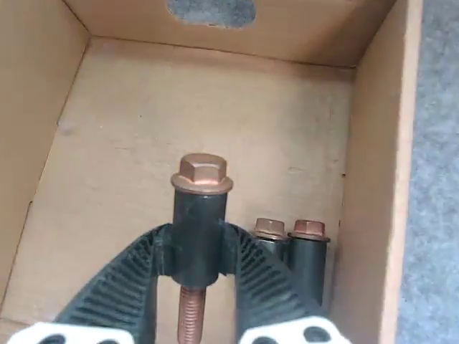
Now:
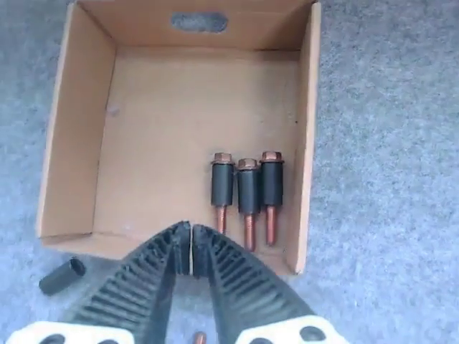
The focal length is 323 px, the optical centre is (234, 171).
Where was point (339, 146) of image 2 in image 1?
[411, 222]
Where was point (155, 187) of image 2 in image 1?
[110, 252]
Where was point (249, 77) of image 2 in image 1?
[276, 99]
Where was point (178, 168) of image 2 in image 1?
[151, 225]
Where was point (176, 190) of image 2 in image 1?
hidden
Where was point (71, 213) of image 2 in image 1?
out of view
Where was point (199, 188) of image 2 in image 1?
hidden
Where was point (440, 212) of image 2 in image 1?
out of view
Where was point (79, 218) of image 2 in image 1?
out of view
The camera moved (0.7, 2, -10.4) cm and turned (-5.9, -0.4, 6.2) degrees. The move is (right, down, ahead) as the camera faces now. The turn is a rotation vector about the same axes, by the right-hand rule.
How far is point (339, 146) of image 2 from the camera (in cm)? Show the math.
Same point in image 1: (411, 222)
Lens distortion: small
Without the rotation = (411, 222) rotated by (5.9, 0.4, -6.2) degrees = (415, 169)
Parallax in x = 415 − 339 = 76 px
Pixels from centre = 415 − 234 = 181 px
Depth = (focal length × move right − pixels from centre × move ahead) / parallax = (323 × 0.7 − 181 × (-10.4)) / 76 = (226.1 − (-1882.4)) / 76 = 2108.5 / 76 = 27.7 cm
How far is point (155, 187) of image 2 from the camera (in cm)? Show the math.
Same point in image 1: (110, 252)
Lens distortion: small
Without the rotation = (110, 252) rotated by (5.9, 0.4, -6.2) degrees = (123, 230)
Parallax in y = 230 − 187 = 43 px
Pixels from centre = 230 − 171 = 59 px
Depth = (focal length × move down − pixels from centre × move ahead) / parallax = (323 × 2 − 59 × (-10.4)) / 43 = (646 − (-613.6)) / 43 = 1259.6 / 43 = 29.3 cm
